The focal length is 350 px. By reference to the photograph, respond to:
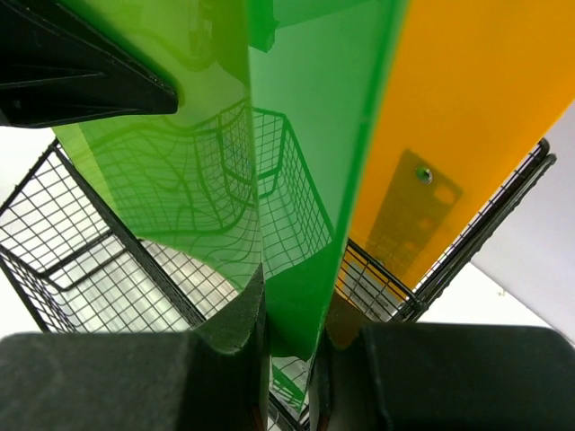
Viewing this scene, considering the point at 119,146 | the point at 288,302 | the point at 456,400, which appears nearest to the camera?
the point at 456,400

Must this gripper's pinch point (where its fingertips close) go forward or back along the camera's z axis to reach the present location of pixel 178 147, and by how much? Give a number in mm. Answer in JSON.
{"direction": "forward", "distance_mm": 49}

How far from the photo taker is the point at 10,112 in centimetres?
16.1

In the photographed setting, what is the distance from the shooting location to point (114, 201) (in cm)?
23.2

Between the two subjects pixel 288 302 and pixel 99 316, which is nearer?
pixel 288 302

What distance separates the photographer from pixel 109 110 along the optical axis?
7.08 inches

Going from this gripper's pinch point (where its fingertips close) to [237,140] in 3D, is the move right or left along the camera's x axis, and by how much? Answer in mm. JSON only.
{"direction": "left", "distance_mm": 26}

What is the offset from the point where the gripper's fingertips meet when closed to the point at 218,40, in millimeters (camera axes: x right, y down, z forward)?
(-30, -100, 3)

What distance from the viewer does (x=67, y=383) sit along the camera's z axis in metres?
0.031

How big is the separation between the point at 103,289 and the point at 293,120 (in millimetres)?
360

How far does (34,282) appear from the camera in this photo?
322 mm

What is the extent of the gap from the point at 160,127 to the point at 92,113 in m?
0.033

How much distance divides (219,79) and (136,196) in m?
0.104

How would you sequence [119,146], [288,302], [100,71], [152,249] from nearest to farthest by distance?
1. [288,302]
2. [100,71]
3. [119,146]
4. [152,249]

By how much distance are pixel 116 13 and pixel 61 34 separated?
0.027 m

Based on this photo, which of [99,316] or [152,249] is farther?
[152,249]

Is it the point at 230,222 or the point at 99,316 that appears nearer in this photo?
the point at 230,222

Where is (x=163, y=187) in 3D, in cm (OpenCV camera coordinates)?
(-7.9, -1.9, 21.6)

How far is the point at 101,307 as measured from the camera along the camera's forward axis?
1.118ft

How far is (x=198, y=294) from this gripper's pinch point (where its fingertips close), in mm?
229

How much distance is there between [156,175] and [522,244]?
326mm

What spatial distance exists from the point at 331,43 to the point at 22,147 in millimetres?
531

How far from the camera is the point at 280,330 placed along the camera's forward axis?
0.099 m

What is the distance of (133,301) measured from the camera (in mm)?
345

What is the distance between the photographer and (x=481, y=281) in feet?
1.242

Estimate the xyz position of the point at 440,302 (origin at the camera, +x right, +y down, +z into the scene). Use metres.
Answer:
(0.154, 0.087, 0.364)

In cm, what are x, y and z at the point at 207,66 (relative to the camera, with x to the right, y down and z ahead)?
(-3.9, -7.0, 16.2)
